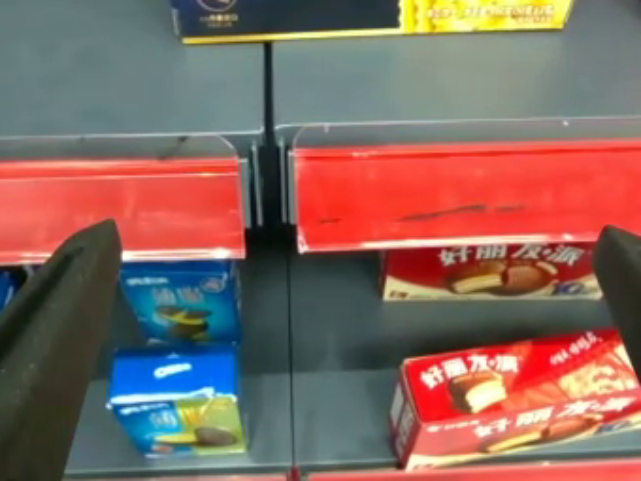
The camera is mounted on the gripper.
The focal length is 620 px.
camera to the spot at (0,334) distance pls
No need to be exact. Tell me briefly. Approximately 88 millimetres.
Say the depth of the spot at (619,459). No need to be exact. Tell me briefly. It's roughly 554 millimetres from the lens.
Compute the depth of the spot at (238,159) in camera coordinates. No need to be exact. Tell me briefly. Looks like 217 millimetres.
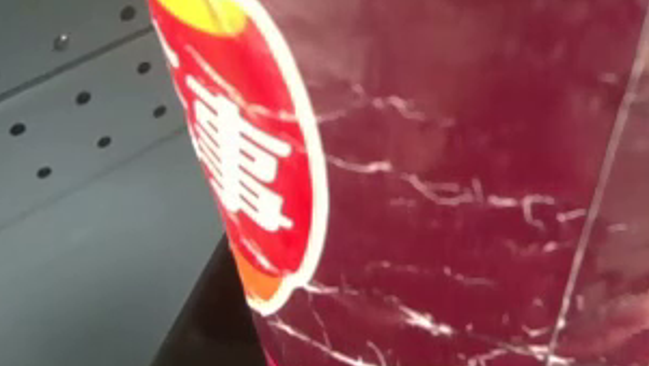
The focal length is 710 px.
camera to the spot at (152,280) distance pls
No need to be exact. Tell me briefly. Approximately 265 millimetres.
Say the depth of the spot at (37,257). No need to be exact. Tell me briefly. It's roughly 272 millimetres from the lens.
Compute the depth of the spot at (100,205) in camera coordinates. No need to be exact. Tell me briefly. Looks like 284 millimetres.
